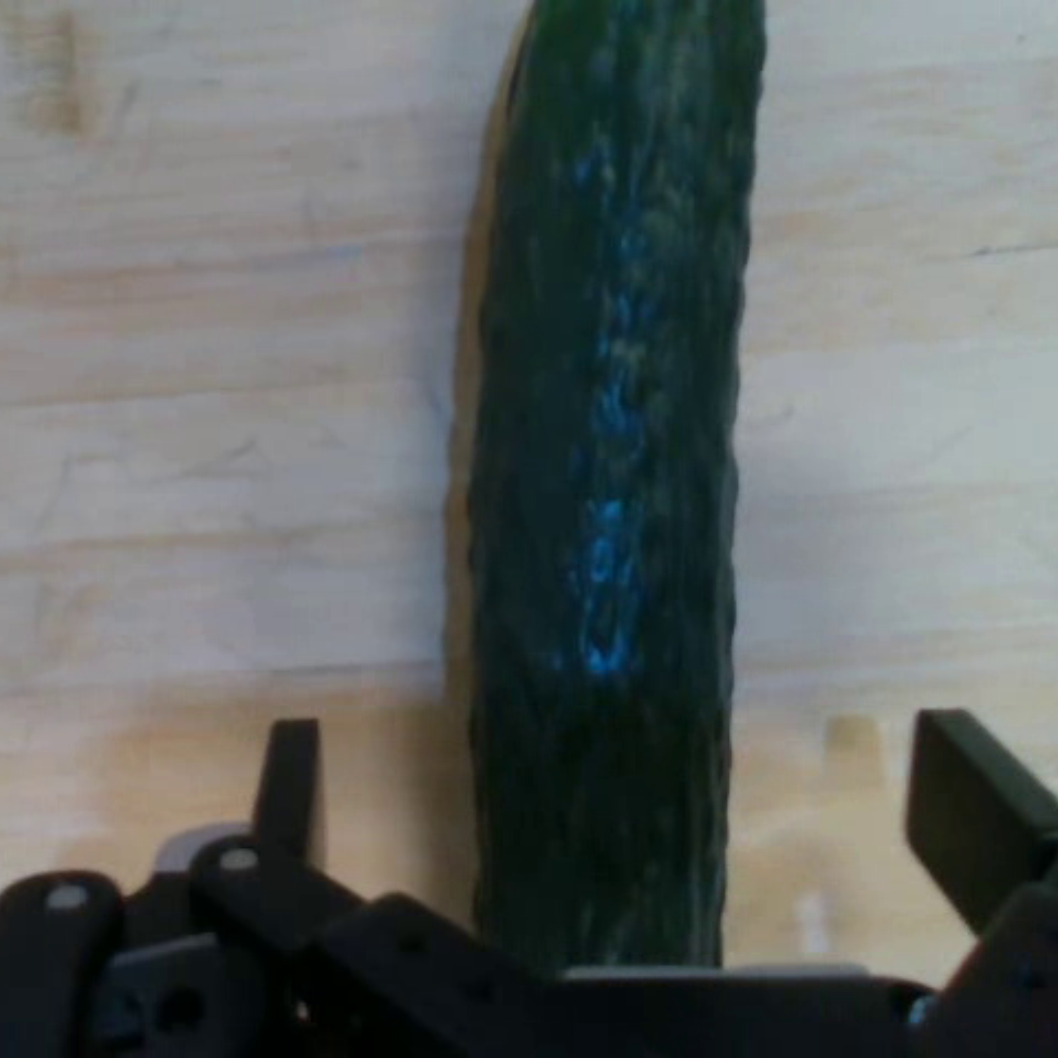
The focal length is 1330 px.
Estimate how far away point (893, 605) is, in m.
0.223
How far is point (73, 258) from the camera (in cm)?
23.8
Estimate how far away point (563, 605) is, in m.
0.189
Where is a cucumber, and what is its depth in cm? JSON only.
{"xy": [605, 483], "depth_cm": 18.9}
